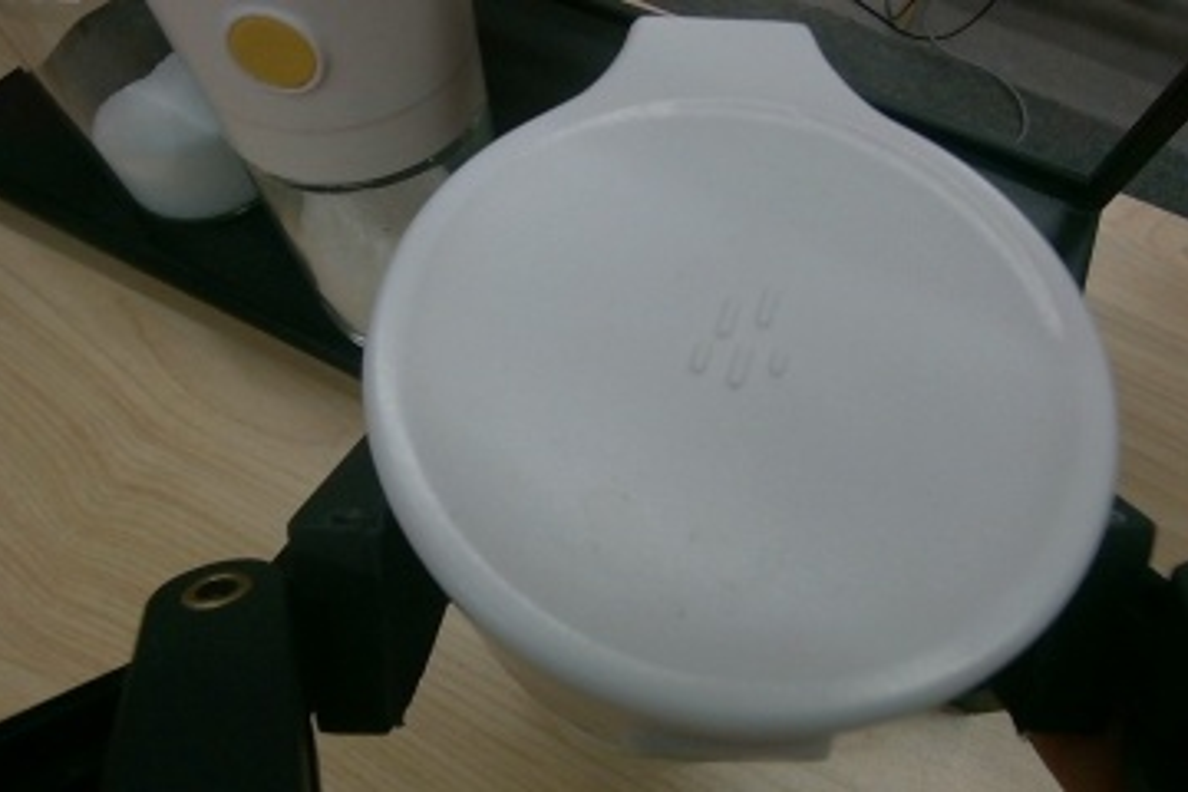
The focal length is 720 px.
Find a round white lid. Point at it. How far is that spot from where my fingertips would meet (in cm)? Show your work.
Where the fingertips would meet: at (678, 450), depth ≈ 11.2 cm
Round white lid: at (744, 404), depth ≈ 6.8 cm
Forward = object depth - fingertip depth = 6.8 - 11.2 = -4.4 cm
Right of the fingertips ≈ 0.3 cm
Down from the fingertips ≈ -0.8 cm
Distance = √(forward² + right² + down²) = √((-4.4)² + 0.3² + (-0.8)²) = 4.5 cm
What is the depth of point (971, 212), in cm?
7.7
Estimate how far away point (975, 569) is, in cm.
6.2
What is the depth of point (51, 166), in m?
0.252
